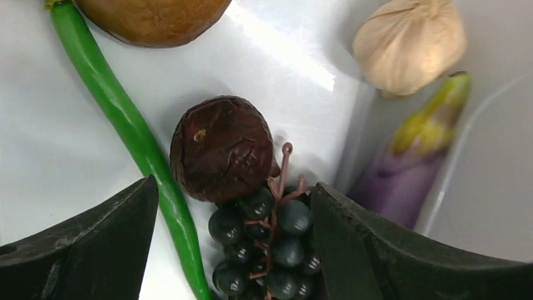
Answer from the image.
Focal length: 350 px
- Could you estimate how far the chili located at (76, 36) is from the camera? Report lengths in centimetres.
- around 14.6 cm
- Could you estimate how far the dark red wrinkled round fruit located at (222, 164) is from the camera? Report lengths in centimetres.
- around 14.6 cm
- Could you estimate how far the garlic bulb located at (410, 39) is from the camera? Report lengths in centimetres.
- around 14.2 cm
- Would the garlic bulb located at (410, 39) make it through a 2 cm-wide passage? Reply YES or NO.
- NO
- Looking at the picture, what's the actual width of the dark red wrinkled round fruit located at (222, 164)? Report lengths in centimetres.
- around 4.5 cm
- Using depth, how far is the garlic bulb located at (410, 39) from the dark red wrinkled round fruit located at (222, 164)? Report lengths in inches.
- around 3.7 in
